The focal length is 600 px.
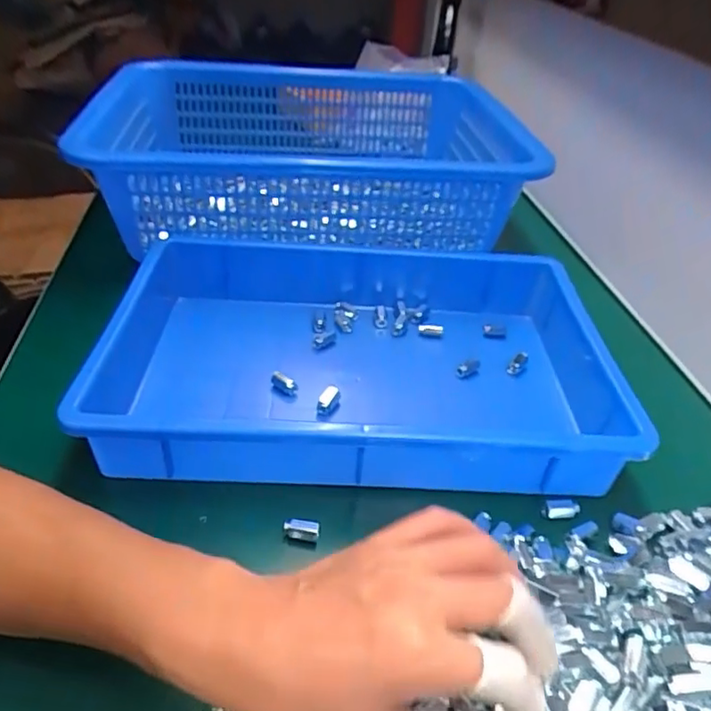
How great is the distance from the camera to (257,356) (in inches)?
19.26

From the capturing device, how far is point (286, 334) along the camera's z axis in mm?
517

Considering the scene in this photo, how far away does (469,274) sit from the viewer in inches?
21.61

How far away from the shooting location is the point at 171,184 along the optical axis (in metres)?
0.529

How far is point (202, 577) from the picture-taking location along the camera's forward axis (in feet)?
0.842

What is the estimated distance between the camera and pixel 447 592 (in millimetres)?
238

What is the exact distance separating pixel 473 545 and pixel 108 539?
164mm

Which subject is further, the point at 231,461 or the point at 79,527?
the point at 231,461

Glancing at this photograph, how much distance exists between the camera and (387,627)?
0.730 feet

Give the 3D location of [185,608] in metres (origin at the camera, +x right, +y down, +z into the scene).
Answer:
(-0.070, 0.104, 0.244)

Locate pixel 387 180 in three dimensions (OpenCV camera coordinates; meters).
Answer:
(0.029, -0.159, 0.542)

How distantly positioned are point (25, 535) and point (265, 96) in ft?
2.119

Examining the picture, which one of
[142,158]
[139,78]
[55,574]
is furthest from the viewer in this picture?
[139,78]

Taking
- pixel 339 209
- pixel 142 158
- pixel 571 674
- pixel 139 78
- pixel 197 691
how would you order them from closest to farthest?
pixel 197 691 < pixel 571 674 < pixel 142 158 < pixel 339 209 < pixel 139 78

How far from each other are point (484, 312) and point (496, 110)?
26.5cm

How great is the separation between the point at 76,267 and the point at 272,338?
271 millimetres

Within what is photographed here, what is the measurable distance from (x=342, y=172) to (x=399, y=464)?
0.272 metres

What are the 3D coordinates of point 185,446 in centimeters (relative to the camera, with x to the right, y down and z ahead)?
(-10.2, 5.5, 36.0)

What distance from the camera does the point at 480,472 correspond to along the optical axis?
38.4 centimetres

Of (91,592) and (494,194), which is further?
(494,194)

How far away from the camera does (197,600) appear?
0.247 metres

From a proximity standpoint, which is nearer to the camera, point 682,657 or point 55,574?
point 55,574

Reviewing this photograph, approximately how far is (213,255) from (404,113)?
1.313ft
